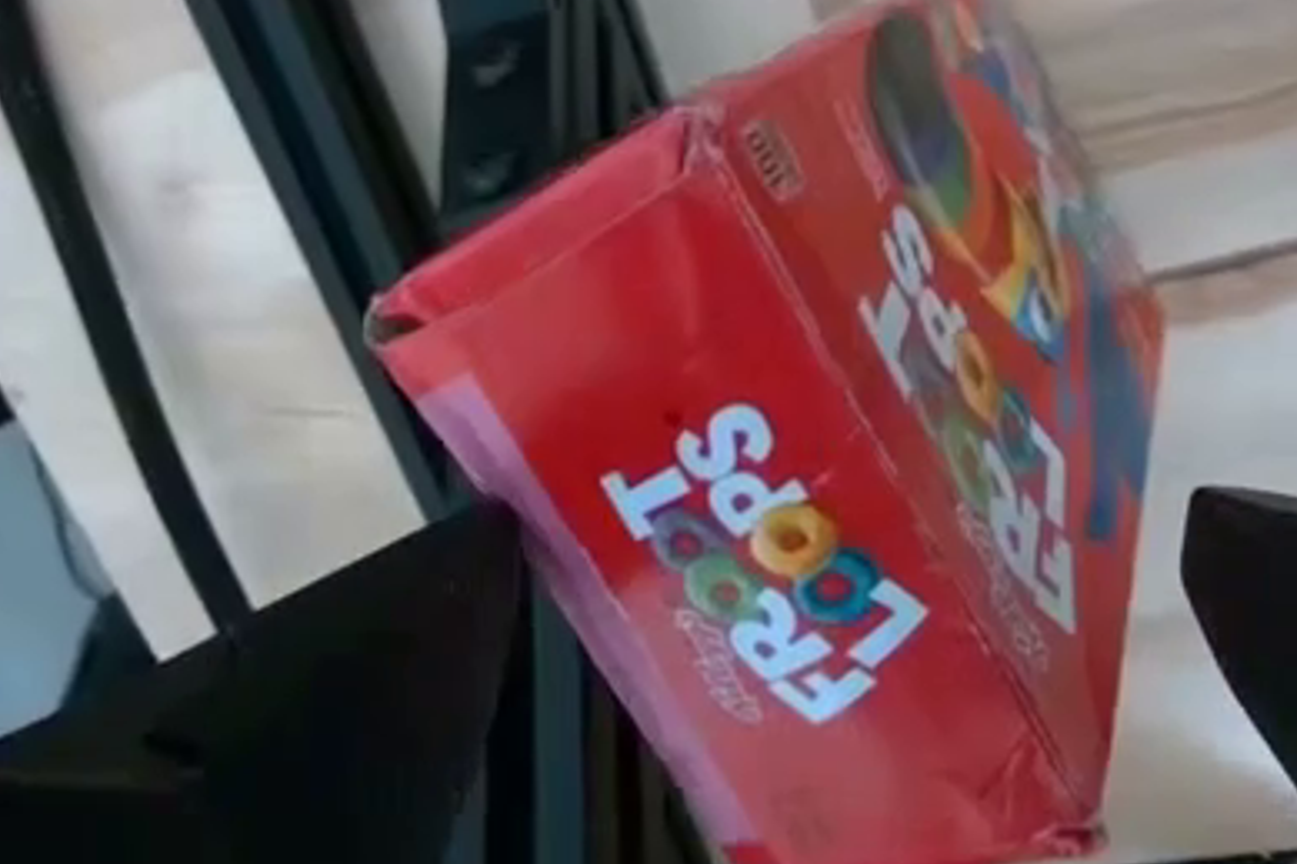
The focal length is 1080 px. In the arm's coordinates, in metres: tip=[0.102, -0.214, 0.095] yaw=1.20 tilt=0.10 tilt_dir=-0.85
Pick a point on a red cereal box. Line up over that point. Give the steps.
Red cereal box: at (778, 358)
Going straight down, the gripper lands at: (845, 545)
Gap right in the image ~ -0.007 m
Gap up in the image ~ 0.024 m
Image right, in the arm's axes = (cos(yaw), sin(yaw)) = (cos(1.20), sin(1.20)) = (0.362, 0.932)
Image up, in the arm's axes = (-sin(yaw), cos(yaw)) = (-0.932, 0.362)
Move = gap right * image right + gap up * image up = -0.007 * (0.362, 0.932) + 0.024 * (-0.932, 0.362) = (-0.025, 0.002) m
Goal = tip + move = (0.102, -0.214) + (-0.025, 0.002) = (0.077, -0.212) m
Length of the move = sqrt((-0.025)**2 + 0.002**2) = 0.025 m
Already lined up (within 0.02 m)? 0.025 >= 0.02, so no
